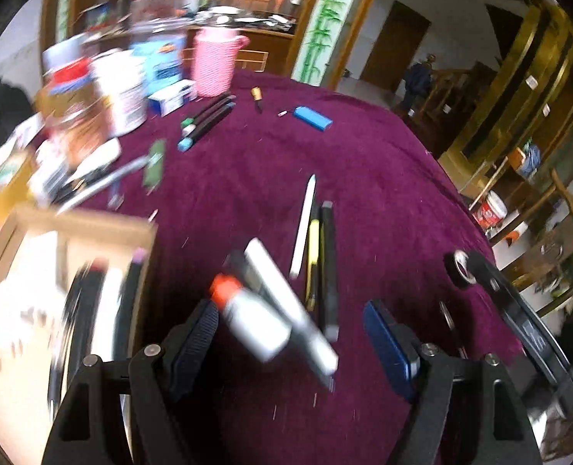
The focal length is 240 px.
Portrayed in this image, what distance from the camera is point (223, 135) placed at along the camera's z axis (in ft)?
1.03

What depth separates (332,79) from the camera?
1059mm

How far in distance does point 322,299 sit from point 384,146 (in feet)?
1.23

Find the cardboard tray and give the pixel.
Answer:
(80, 225)

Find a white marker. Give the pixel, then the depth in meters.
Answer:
[288, 302], 0.183 meters

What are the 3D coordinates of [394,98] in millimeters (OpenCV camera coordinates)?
(2082, -2623, 3714)

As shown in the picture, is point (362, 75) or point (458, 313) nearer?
point (458, 313)

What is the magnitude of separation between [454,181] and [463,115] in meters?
1.50

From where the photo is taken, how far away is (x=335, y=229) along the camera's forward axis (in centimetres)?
25.6

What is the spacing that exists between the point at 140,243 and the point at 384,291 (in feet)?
0.76

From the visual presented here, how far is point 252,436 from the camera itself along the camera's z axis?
0.391 ft

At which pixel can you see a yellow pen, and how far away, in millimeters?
(313,263), 214 millimeters

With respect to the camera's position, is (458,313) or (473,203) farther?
(473,203)

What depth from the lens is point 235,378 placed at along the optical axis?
0.14m

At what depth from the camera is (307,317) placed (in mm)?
181

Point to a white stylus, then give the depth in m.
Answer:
[303,225], 0.242 m

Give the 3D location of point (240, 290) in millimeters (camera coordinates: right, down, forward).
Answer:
(-34, 43, 169)

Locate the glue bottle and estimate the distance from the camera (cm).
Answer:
[250, 320], 15.4 cm

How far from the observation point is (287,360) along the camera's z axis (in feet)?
0.53

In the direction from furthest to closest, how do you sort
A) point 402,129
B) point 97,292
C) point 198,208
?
point 402,129 → point 198,208 → point 97,292

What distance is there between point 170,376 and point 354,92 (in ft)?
12.94

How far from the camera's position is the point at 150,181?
0.23m
